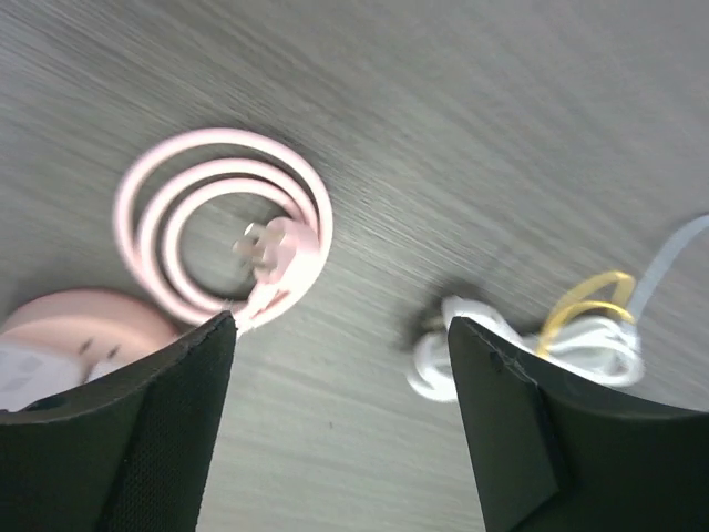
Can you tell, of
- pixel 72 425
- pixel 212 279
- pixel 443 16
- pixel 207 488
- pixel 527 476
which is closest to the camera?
pixel 72 425

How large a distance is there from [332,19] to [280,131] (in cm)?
5.8

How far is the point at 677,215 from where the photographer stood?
12.05 inches

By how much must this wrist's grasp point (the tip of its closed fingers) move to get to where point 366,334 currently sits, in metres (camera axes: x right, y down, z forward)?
(0.010, 0.025, 0.138)

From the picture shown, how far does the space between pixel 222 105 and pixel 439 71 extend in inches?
4.42

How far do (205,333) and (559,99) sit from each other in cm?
23.4

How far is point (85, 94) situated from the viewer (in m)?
0.19

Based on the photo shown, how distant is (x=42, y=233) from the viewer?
0.21 meters

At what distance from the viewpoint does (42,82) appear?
18.9 centimetres

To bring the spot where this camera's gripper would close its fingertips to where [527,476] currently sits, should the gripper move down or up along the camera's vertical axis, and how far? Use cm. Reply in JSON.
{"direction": "down", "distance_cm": 2.4}

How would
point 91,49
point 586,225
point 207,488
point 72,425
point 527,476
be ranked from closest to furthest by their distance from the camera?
point 72,425
point 527,476
point 91,49
point 586,225
point 207,488

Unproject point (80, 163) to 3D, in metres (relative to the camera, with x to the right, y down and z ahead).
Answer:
(-0.131, -0.050, 0.205)

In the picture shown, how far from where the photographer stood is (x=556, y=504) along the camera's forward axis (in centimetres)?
7.6

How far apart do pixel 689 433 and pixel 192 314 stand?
0.753ft

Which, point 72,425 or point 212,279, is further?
point 212,279

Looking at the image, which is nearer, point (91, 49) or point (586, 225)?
point (91, 49)

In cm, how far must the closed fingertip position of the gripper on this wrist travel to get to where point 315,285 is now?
11.5

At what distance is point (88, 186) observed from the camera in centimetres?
21.0

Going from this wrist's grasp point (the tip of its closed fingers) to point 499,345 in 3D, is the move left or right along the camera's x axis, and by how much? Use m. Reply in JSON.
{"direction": "right", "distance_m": 0.041}

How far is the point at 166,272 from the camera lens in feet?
0.78

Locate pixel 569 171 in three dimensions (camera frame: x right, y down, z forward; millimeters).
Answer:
(134, -61, 270)

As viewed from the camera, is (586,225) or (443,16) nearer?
(443,16)

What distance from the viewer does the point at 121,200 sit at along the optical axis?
213mm

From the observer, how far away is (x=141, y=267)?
22.7cm

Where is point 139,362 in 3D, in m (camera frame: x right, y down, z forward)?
(-0.050, 0.022, 0.099)

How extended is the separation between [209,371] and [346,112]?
15.5 centimetres

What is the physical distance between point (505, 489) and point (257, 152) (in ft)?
0.61
